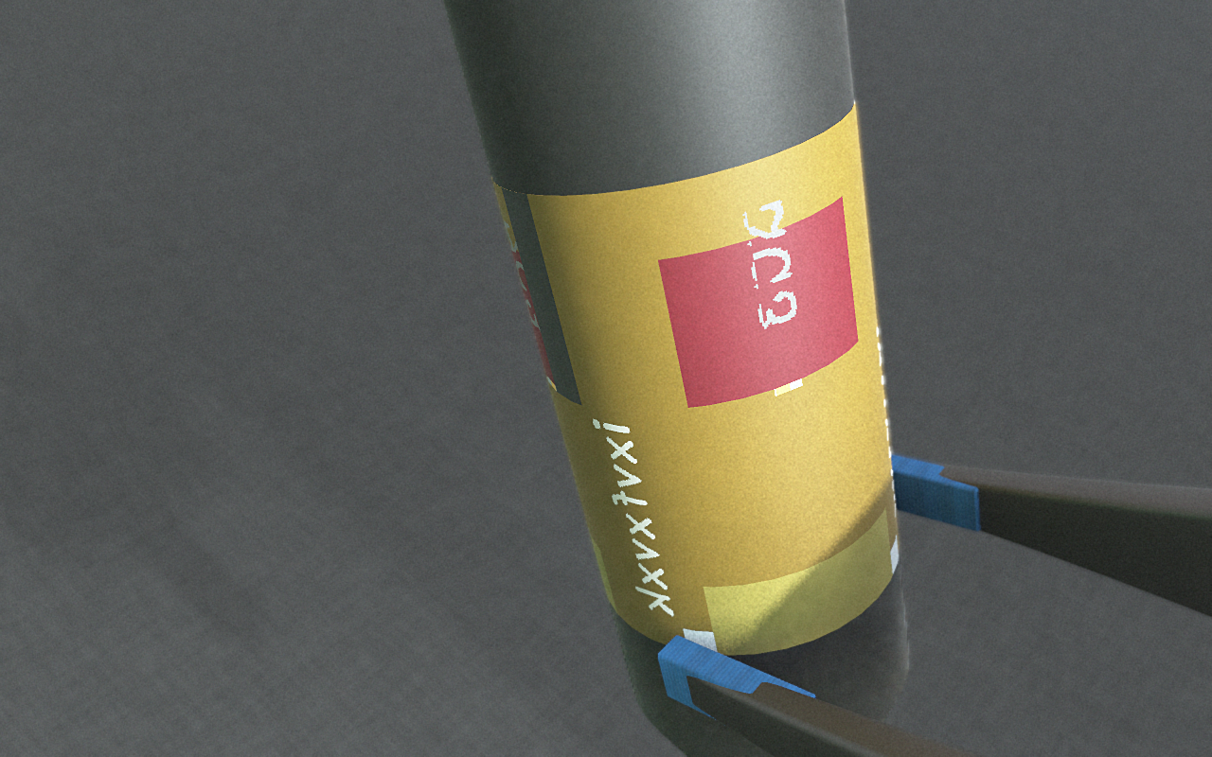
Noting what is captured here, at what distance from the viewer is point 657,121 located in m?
0.165

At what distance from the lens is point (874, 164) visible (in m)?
1.382

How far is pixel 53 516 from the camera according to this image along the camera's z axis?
0.736m

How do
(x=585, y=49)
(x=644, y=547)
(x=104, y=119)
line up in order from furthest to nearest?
(x=104, y=119), (x=644, y=547), (x=585, y=49)

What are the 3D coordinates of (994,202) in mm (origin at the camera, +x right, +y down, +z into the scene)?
(520, -236, 1306)

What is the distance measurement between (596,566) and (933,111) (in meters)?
1.147

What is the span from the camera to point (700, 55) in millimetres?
161

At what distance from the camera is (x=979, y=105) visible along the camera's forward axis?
5.275 feet

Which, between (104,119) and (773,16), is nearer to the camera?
(773,16)

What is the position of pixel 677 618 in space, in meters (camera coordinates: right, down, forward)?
(0.016, 0.054, 0.221)

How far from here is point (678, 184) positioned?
0.170 m

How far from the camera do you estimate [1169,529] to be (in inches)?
8.45

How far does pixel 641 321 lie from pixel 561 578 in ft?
1.838

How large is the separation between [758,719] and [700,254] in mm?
96

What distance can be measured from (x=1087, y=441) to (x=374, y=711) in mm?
668

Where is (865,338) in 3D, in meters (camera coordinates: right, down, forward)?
(0.054, -0.008, 0.203)

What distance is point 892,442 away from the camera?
2.874ft

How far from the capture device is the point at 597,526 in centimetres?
22.6

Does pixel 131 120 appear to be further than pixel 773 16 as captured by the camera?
Yes

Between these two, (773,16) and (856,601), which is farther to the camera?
(856,601)

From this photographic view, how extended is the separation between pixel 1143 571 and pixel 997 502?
35 mm

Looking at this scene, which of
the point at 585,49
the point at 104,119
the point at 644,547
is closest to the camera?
the point at 585,49
